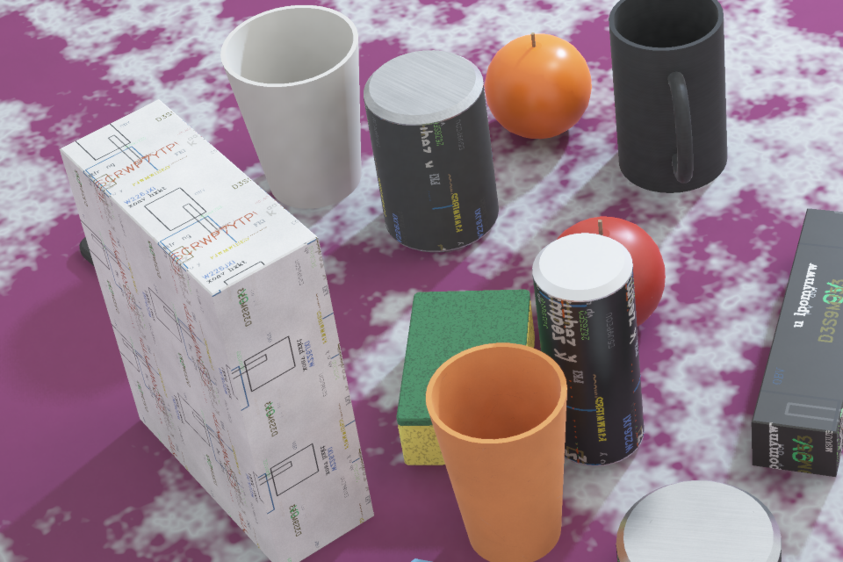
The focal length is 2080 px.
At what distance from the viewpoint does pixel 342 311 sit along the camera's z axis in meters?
1.289

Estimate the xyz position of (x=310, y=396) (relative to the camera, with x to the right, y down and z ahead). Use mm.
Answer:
(-58, 60, 1077)

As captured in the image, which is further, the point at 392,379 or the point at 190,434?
the point at 392,379

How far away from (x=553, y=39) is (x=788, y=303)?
275mm

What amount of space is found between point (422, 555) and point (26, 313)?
0.341 meters

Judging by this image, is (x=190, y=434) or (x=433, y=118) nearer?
(x=190, y=434)

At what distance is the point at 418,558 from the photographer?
1.132 m

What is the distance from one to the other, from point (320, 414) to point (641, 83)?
1.092ft

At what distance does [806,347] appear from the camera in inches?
45.89

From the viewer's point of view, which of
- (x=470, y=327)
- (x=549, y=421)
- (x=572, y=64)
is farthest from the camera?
(x=572, y=64)

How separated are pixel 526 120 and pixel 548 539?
1.131ft

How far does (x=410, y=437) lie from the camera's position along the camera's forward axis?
1166 millimetres

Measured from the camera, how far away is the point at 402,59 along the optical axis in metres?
1.291

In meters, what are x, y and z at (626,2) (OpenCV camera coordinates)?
(0.129, -0.175, 1.307)

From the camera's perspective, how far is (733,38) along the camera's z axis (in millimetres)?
1452

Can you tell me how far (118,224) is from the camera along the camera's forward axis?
3.532ft

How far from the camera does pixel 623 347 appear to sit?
43.66 inches
